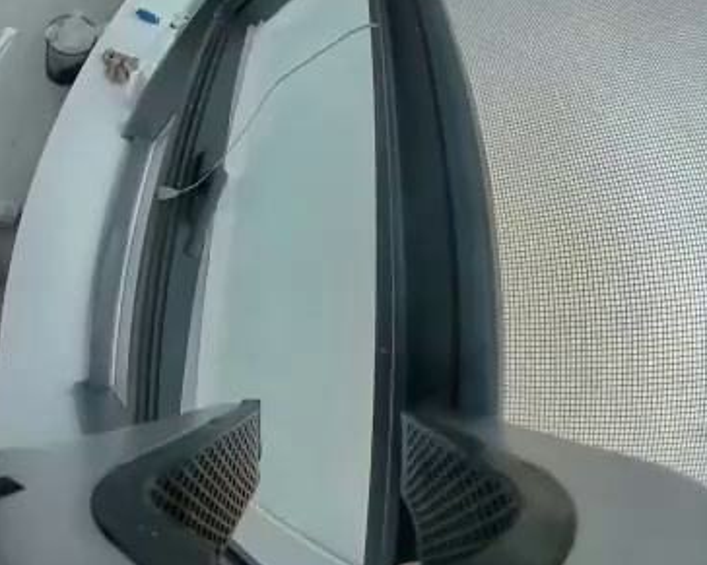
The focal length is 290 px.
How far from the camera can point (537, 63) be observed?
15.4 centimetres

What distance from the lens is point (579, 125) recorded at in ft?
0.457

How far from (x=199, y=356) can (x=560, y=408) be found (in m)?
0.386

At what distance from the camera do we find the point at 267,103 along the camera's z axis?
0.356 m

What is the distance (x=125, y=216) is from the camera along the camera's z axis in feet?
2.619

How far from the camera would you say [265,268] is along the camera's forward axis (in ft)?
0.973

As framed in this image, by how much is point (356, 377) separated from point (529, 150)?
192 millimetres

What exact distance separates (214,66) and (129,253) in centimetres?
70.5

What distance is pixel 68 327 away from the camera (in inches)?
26.50

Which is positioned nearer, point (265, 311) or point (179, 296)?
point (265, 311)

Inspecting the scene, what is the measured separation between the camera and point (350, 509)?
19.6 centimetres

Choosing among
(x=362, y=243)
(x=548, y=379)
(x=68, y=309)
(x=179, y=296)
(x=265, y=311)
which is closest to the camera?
(x=548, y=379)

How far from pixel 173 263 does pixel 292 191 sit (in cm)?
19.2

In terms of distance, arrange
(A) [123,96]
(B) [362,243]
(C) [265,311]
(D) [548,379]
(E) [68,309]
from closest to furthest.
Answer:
(D) [548,379], (B) [362,243], (C) [265,311], (E) [68,309], (A) [123,96]

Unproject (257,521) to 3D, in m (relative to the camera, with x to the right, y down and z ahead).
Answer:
(-0.086, 0.229, 0.229)

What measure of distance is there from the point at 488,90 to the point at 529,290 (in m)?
0.141

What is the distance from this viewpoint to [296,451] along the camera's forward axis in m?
0.236

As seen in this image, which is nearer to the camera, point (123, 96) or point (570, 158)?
point (570, 158)

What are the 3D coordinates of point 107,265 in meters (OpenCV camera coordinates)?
(-0.788, -0.045, 0.761)

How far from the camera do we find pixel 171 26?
2.524ft

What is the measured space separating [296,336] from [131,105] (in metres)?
1.189

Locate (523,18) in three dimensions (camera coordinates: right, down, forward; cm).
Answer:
(13.5, -19.7, 15.9)

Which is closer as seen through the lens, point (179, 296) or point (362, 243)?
point (362, 243)
